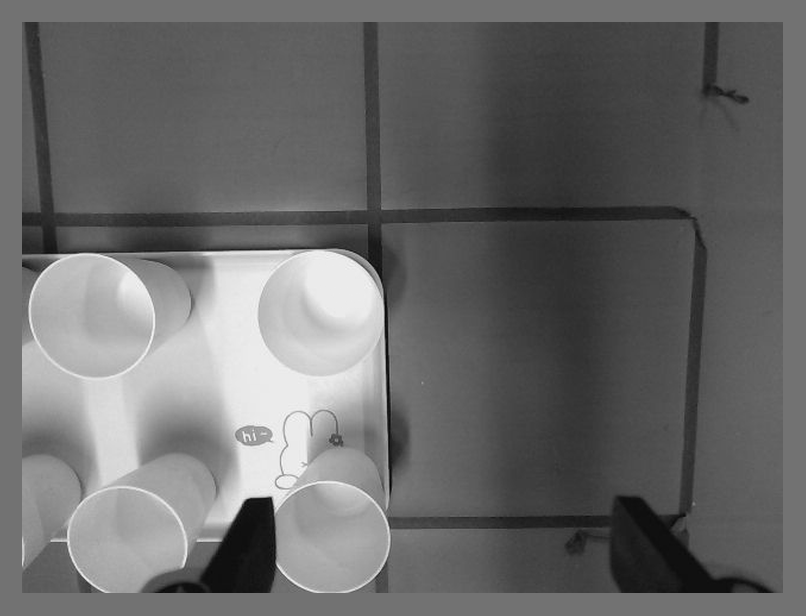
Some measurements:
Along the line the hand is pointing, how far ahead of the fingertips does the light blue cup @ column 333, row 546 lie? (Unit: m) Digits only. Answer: 0.213
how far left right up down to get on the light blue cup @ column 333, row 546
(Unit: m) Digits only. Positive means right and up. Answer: (-0.064, -0.134)
